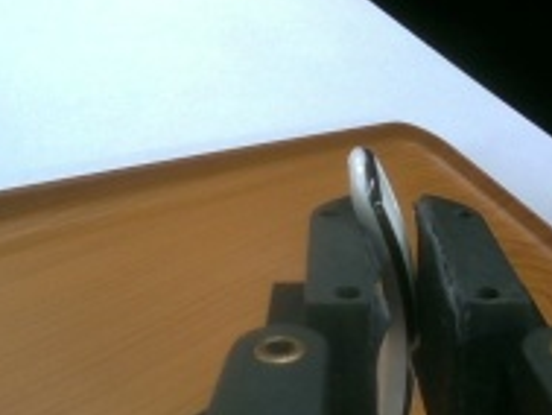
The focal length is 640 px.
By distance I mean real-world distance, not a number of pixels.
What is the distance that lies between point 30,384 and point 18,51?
0.617 feet

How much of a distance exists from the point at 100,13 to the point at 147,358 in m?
0.245

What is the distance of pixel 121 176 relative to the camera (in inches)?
9.87

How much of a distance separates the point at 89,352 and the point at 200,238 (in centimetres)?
7.2

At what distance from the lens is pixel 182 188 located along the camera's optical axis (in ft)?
0.899

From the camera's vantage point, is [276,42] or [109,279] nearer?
[109,279]

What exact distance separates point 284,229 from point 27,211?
105 millimetres

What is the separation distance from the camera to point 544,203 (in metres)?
0.436

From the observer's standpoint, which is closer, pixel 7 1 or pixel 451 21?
pixel 7 1

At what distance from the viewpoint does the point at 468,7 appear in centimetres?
121.5

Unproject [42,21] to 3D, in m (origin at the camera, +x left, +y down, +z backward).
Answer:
(0.120, -0.096, -0.340)

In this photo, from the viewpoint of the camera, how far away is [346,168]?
0.348m

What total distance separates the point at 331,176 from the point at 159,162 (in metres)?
0.104

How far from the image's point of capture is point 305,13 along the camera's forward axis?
531mm

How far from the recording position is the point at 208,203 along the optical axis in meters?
0.274

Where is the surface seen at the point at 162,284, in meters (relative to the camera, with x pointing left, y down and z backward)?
(0.039, 0.027, -0.226)

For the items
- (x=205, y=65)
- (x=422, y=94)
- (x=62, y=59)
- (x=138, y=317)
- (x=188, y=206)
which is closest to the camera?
(x=138, y=317)

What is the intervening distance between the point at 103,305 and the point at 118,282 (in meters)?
0.012

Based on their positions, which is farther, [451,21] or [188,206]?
[451,21]

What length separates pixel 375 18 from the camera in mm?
606

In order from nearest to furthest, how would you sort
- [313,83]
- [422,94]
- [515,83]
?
[313,83], [422,94], [515,83]

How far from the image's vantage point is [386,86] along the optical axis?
18.99 inches

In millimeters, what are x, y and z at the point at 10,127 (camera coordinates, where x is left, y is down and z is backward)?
(106, -32, -265)
